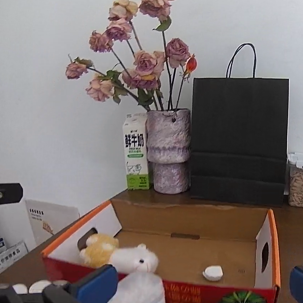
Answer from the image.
how far away is the point at column 103, row 208 from the camera in this shot
Report lengths in cm. Roughly is fine. Tell me briefly. Answer: Roughly 53 cm from the viewpoint.
how far away is the point at column 44, row 17 from the camera in this shot
Report lengths in cm. Roughly is fine. Tell me briefly. Answer: Roughly 106 cm from the viewpoint.
how far away is the point at column 210, row 218 from the camera in this shot
Report lengths in cm. Roughly is fine. Tell me briefly. Answer: Roughly 49 cm from the viewpoint.
how far away is the point at column 258, row 213 from the camera in this shot
Report lengths in cm. Roughly is fine. Tell me briefly. Answer: Roughly 45 cm from the viewpoint.
